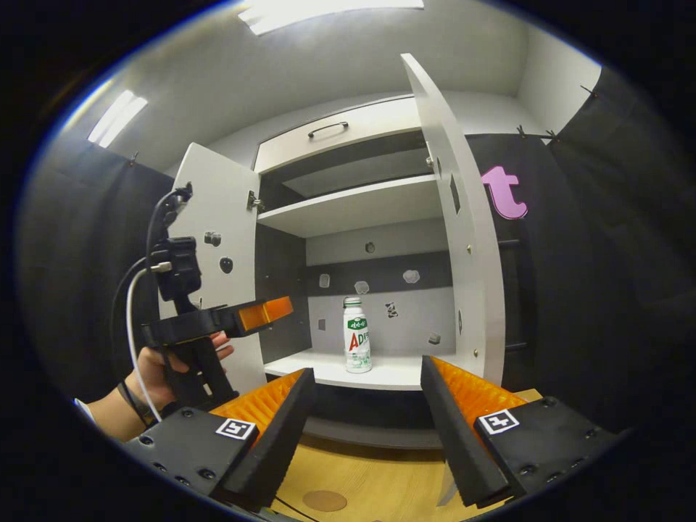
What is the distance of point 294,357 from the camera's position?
0.661 m

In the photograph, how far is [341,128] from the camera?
526 mm

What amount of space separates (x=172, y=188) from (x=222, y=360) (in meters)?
0.427

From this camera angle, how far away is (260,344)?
22.03 inches

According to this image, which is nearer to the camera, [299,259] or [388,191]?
[388,191]

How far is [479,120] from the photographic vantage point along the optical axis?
3.870ft

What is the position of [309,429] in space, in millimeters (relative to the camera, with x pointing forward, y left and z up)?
(463, 115, -514)

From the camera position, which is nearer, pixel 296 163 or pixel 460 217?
pixel 460 217

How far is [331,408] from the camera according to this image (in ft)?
1.929

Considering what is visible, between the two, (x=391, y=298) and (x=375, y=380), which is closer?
(x=375, y=380)

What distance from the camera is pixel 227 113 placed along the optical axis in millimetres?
1695

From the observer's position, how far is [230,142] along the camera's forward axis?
2074 millimetres

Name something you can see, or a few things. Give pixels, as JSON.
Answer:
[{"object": "wooden table", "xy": [375, 478]}, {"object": "round brown coaster", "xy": [325, 500]}]

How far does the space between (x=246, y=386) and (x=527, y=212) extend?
1.175 meters

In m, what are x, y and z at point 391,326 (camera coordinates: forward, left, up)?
(0.708, -0.140, -0.240)

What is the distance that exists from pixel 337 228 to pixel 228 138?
2470 mm

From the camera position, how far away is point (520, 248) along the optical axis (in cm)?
72.1

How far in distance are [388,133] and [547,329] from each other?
0.953 m
